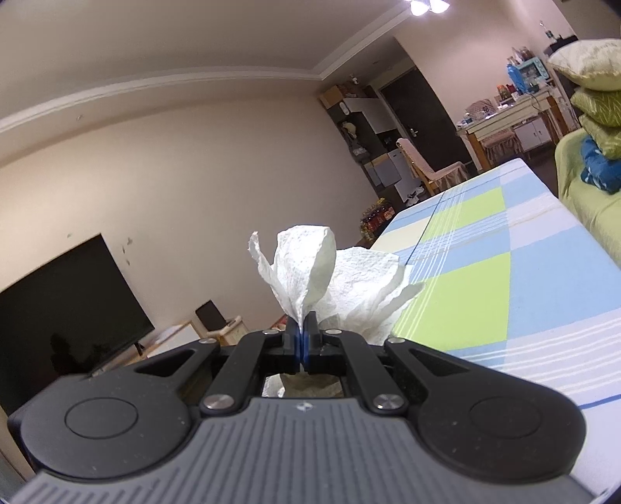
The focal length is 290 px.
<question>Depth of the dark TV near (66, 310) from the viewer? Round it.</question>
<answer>1.44 meters</answer>
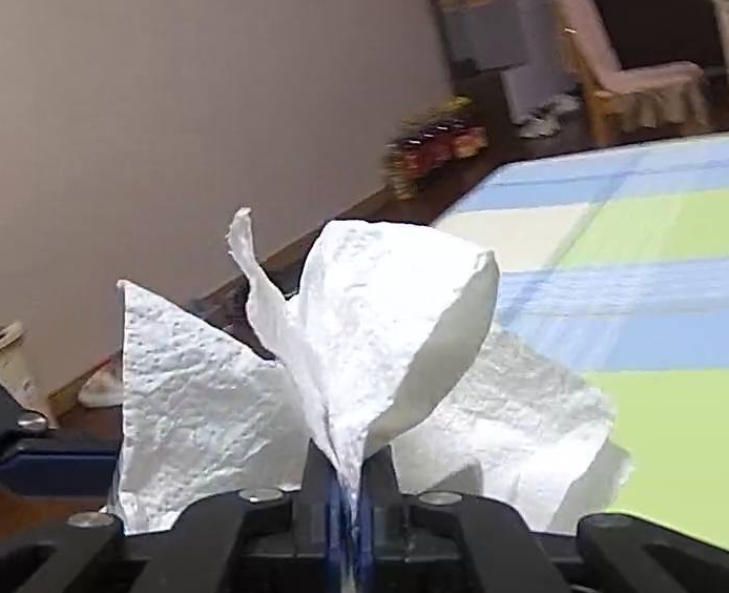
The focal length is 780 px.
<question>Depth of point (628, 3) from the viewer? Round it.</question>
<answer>5.96 meters</answer>
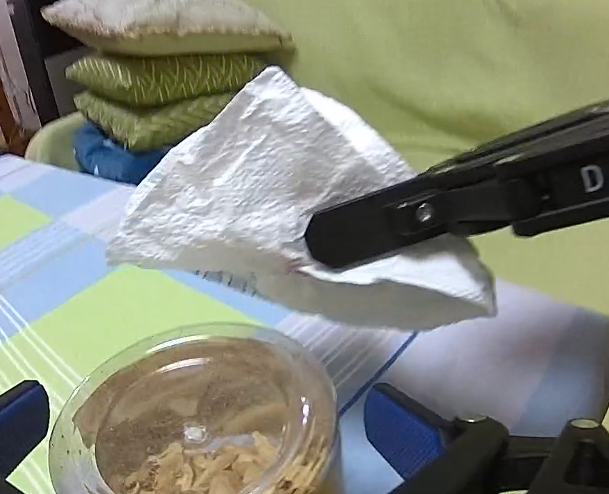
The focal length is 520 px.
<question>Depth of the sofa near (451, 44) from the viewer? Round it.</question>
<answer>1.04 meters</answer>
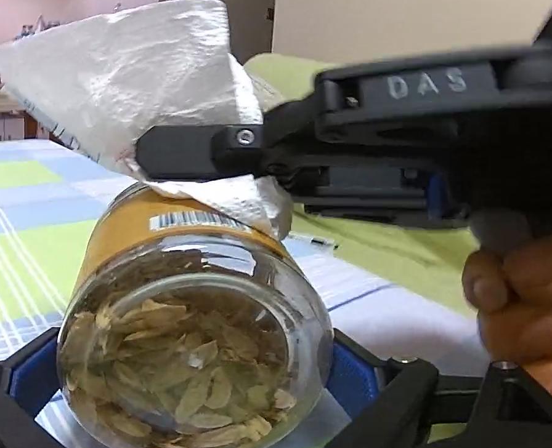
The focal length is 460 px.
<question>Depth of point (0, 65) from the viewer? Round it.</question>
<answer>0.14 meters</answer>
